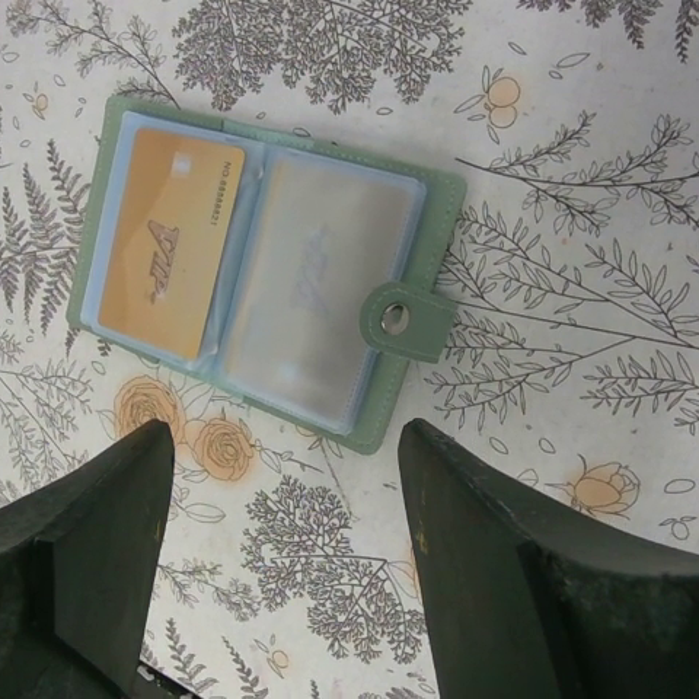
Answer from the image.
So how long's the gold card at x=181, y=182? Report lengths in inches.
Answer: 3.4 inches
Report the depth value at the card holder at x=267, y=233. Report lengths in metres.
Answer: 0.237 metres
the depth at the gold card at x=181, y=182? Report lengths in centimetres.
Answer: 25.1 centimetres
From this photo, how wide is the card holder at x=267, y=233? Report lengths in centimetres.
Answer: 10.0 centimetres
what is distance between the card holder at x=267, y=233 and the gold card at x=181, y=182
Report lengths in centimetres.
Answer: 4.4 centimetres
